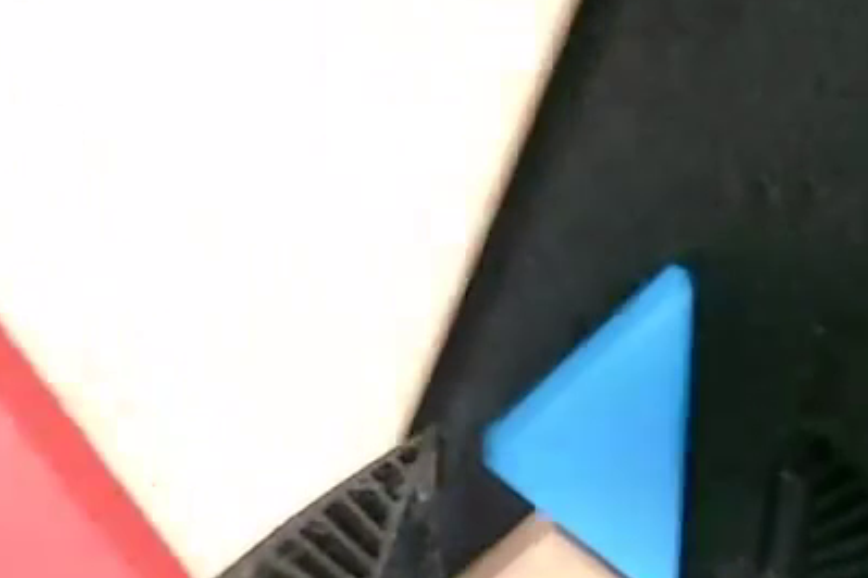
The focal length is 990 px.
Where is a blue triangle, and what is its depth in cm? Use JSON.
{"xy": [590, 446], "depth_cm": 12.3}
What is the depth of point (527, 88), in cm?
10.8
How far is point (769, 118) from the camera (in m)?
0.113
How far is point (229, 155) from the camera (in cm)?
11.4
